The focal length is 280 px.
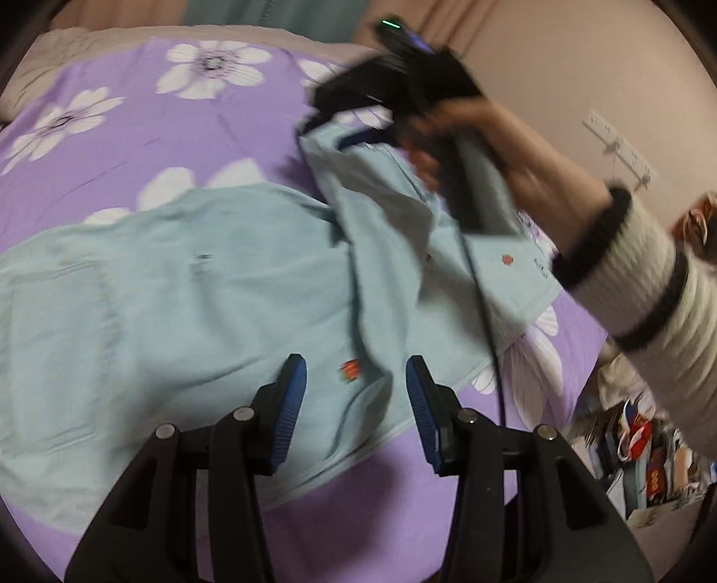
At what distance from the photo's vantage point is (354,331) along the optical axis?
0.593ft

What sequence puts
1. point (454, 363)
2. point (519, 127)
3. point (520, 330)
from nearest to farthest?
point (519, 127), point (454, 363), point (520, 330)

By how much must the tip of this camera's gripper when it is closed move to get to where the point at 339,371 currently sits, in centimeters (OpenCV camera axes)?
(-1.1, 1.3, 3.2)

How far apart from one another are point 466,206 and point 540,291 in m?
0.271

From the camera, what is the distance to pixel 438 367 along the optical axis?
0.643ft

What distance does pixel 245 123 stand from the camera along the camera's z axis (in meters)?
0.314

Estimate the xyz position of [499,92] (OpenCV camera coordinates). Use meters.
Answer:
(0.789, -1.125, 1.077)

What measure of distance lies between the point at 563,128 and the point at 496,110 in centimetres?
140.0

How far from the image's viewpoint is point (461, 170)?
0.161 metres

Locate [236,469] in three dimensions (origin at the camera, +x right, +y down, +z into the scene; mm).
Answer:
(-31, 44, 53)

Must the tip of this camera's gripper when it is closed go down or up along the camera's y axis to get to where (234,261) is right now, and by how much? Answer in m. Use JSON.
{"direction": "up", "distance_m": 0.056}

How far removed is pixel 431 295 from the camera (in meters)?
0.235

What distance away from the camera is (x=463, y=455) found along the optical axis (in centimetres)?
6.6

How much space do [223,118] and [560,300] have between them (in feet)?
1.963

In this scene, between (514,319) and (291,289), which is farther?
(514,319)

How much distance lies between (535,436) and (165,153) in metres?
0.388

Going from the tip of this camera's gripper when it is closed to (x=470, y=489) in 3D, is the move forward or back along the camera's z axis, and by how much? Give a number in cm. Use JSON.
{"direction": "back", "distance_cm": 8.2}

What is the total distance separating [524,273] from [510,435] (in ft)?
1.136

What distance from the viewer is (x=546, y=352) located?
0.267 meters

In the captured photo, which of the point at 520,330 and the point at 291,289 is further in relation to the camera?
the point at 520,330

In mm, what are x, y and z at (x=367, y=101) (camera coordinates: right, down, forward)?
(6, -144, 169)

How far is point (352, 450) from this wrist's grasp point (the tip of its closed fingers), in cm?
5.5

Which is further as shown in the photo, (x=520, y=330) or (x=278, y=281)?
(x=520, y=330)

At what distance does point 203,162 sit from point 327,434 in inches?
11.42

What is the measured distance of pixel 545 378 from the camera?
241 millimetres

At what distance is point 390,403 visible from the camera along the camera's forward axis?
161 millimetres

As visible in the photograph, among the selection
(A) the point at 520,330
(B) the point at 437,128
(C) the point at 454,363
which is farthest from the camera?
(A) the point at 520,330
